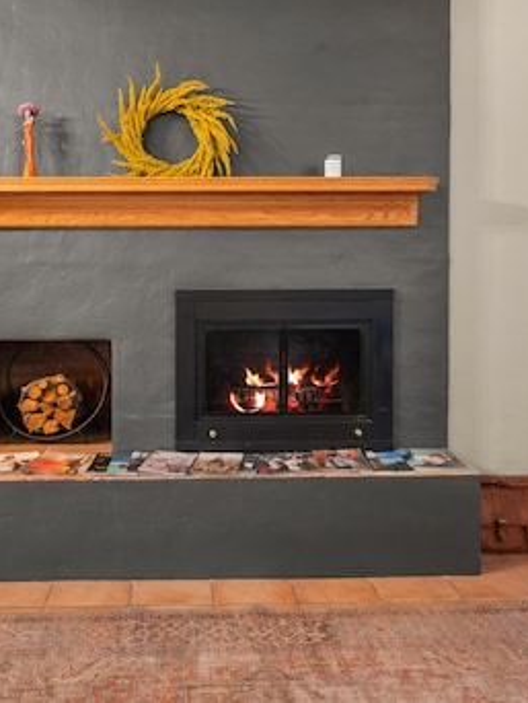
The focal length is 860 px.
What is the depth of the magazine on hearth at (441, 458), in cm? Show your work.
Edge pixels: (409, 462), (463, 462)
Physical size ≈ 21.7 cm
Size in pixels = 463 − 409 = 54 px
Distance = focal length × physical size ÷ size in pixels = 860 × 21.7 ÷ 54 = 345.6 cm
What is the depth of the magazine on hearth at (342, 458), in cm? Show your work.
Edge pixels: (308, 459), (366, 461)
Physical size ≈ 23.3 cm
Size in pixels = √((366 − 308)² + (461 − 459)²) = 58 px
Distance = focal length × physical size ÷ size in pixels = 860 × 23.3 ÷ 58 = 345.5 cm
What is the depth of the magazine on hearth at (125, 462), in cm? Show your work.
Edge pixels: (107, 471), (149, 453)
Physical size ≈ 18.3 cm
Size in pixels = √((149 − 107)² + (471 − 453)²) = 46 px
Distance = focal length × physical size ÷ size in pixels = 860 × 18.3 ÷ 46 = 342.1 cm
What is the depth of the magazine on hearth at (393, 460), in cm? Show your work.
Edge pixels: (365, 458), (414, 458)
Physical size ≈ 19.7 cm
Size in pixels = 414 − 365 = 49 px
Distance = focal length × physical size ÷ size in pixels = 860 × 19.7 ÷ 49 = 345.8 cm
